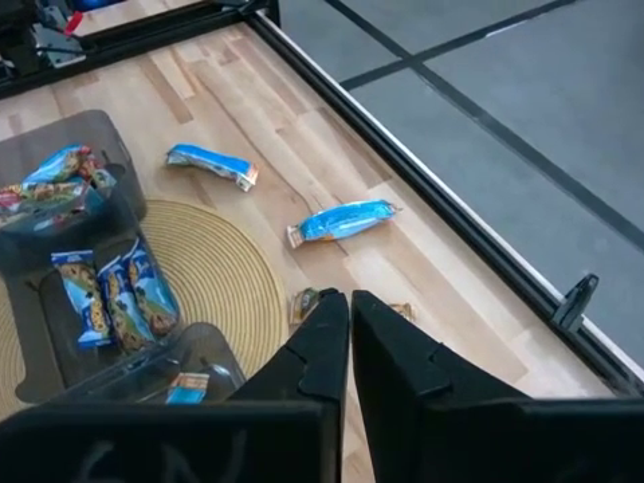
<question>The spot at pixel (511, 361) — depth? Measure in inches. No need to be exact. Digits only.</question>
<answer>17</answer>
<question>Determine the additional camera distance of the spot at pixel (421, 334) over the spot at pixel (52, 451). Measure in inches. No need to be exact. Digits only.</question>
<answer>2</answer>
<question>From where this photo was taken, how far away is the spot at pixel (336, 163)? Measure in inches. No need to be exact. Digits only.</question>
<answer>23</answer>
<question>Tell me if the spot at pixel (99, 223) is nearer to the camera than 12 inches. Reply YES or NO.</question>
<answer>NO</answer>
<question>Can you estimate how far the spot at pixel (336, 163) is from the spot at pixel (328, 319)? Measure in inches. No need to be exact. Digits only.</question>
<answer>21</answer>
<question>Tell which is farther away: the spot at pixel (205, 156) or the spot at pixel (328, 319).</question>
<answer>spot at pixel (205, 156)</answer>
